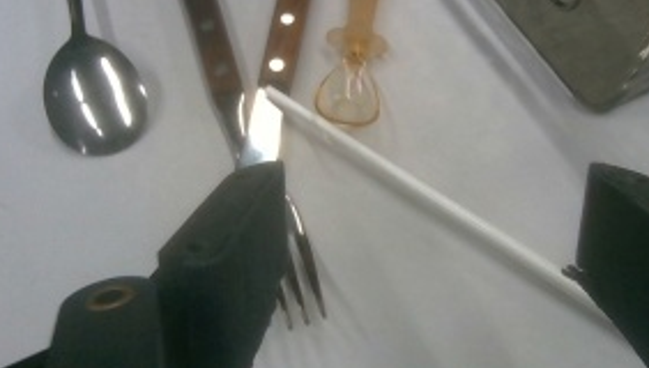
Q1. How far away from the viewer does the spot at [640, 274] sit? In centimeters, please. Answer in JSON.
A1. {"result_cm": 7.6}

Q2. What's the range from the camera to the white chopstick @ [420, 189]? In centimeters, please. Answer in JSON.
A2. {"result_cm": 19.4}

Q3. Based on this photo, what's the distance between the spot at [406, 178] and the white chopstick @ [420, 189]? In centimeters, please. Answer in JSON.
A3. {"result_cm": 0.7}

Q4. Determine whether the spot at [208, 54] or the spot at [166, 332] is closer to the camera. Answer in JSON.
A4. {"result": "spot at [166, 332]"}

Q5. Distance from camera: which is greater, the spot at [406, 178] or the spot at [640, 293]? Answer in JSON.
A5. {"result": "spot at [406, 178]"}

Q6. Tell me the distance between the camera and the spot at [482, 178]. In centimeters, please. Answer in JSON.
A6. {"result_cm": 19.6}

